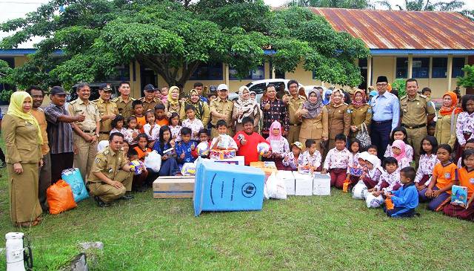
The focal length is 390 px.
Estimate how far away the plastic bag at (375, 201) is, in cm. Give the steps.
Opposite edges: (364, 200), (384, 200)
Actual size: about 26.7 cm
Size in the image = 384 - 364 = 20 px
Depth = focal length * actual size / size in the image = 390 * 26.7 / 20 = 520.6 cm
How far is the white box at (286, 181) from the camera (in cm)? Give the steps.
Opposite edges: (282, 170), (294, 194)
Actual size: about 42.0 cm
Size in the image = sqrt((294 - 282)^2 + (194 - 170)^2) = 27 px
Depth = focal length * actual size / size in the image = 390 * 42.0 / 27 = 606.7 cm
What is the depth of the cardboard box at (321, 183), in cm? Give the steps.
Opposite edges: (319, 172), (319, 195)
Actual size: about 35.8 cm
Size in the image = 195 - 172 = 23 px
Depth = focal length * actual size / size in the image = 390 * 35.8 / 23 = 607.0 cm
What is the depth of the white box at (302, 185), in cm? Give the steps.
Opposite edges: (304, 173), (304, 196)
Actual size: about 35.4 cm
Size in the image = 196 - 173 = 23 px
Depth = focal length * actual size / size in the image = 390 * 35.4 / 23 = 600.3 cm
